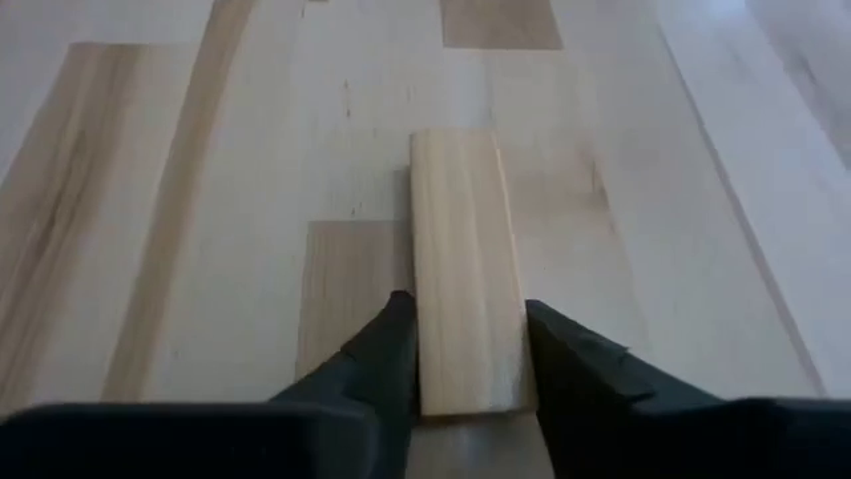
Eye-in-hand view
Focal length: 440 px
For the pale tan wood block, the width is 0.9 inches.
